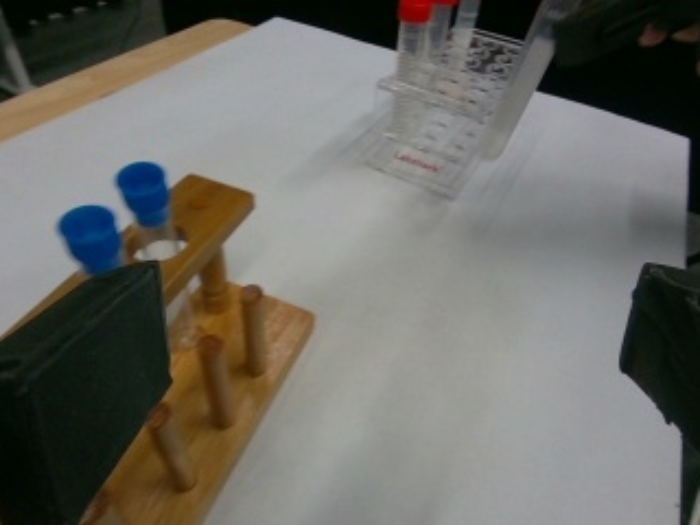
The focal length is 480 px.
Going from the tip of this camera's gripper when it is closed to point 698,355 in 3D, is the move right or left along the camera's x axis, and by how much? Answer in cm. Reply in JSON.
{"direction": "right", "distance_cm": 4.2}

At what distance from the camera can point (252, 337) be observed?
0.683 ft

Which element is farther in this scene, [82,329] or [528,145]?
[528,145]

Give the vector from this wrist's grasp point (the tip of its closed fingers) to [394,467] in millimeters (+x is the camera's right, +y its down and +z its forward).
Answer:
(11, 88, 107)

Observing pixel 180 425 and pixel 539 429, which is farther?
pixel 539 429

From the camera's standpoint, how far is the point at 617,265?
33.3cm

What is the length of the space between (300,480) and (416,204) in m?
0.220

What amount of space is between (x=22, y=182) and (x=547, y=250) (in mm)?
380

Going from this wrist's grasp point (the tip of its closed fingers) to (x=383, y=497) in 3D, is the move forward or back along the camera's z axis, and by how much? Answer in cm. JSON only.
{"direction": "forward", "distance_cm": 9.7}

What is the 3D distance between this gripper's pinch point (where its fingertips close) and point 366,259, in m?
0.203

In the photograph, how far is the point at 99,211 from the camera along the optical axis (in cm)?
14.6

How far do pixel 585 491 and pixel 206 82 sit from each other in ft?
1.512

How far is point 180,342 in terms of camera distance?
0.773 ft

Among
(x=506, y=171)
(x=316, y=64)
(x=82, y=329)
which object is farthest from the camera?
(x=316, y=64)

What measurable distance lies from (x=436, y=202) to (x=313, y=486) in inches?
9.04

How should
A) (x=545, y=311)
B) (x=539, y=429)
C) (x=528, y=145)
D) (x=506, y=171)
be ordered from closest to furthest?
(x=539, y=429) → (x=545, y=311) → (x=506, y=171) → (x=528, y=145)

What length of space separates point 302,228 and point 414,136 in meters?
0.113

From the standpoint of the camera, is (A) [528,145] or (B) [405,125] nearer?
(B) [405,125]

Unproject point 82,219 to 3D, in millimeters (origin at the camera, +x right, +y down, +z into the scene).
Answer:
(-81, -13, 142)

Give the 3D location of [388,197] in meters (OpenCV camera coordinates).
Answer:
(0.029, -0.050, 0.366)

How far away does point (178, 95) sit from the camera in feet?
1.477

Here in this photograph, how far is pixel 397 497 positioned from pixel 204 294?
5.33 inches

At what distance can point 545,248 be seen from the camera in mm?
340

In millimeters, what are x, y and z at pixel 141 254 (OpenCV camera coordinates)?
(-81, -3, 183)

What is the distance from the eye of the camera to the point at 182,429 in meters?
0.207

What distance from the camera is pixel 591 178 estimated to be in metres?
0.411

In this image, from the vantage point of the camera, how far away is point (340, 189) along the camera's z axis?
368 millimetres
